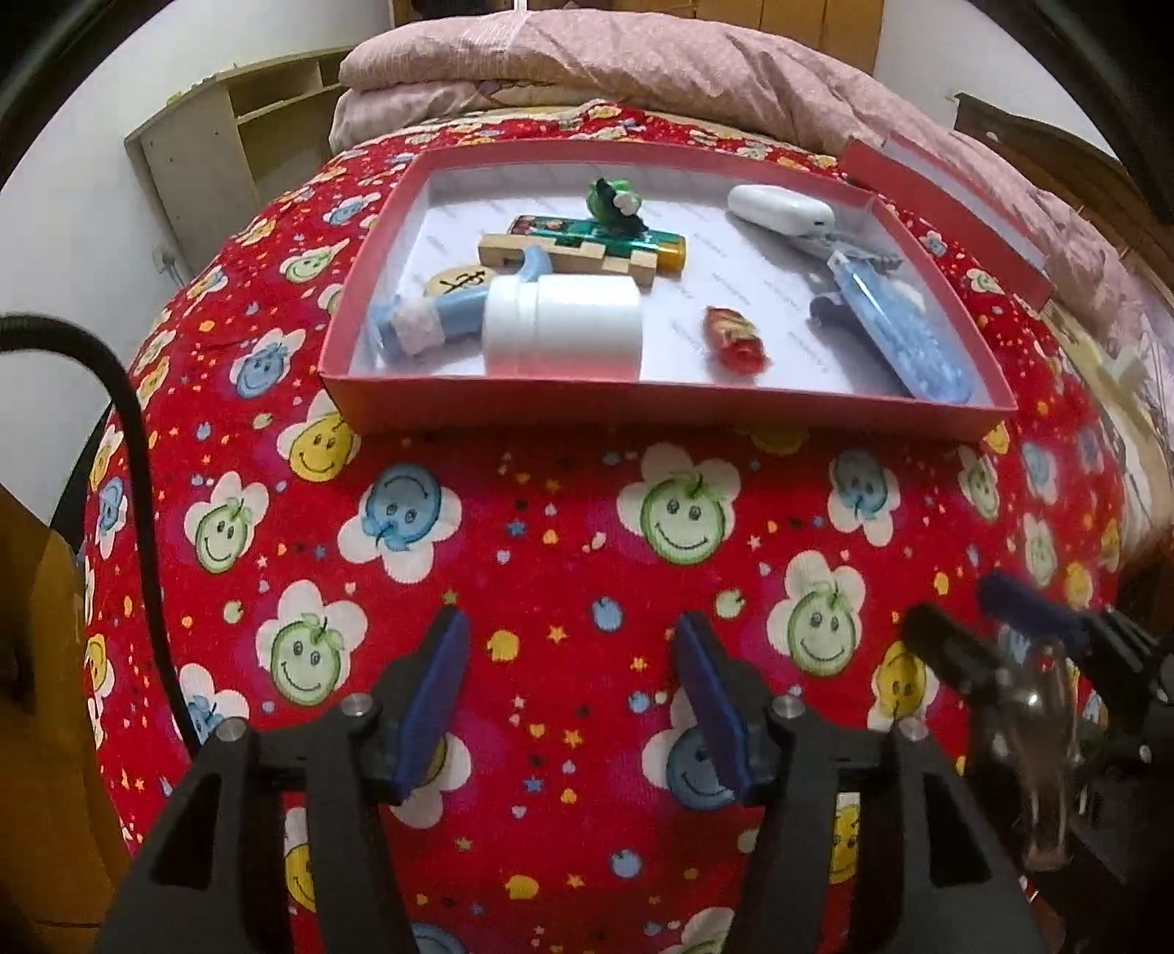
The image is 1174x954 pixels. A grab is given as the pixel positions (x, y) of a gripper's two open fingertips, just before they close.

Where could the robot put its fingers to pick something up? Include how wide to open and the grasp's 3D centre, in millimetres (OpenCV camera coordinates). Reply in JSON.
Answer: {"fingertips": [[679, 348], [768, 340]], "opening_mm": 40, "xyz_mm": [61, -60, 156]}

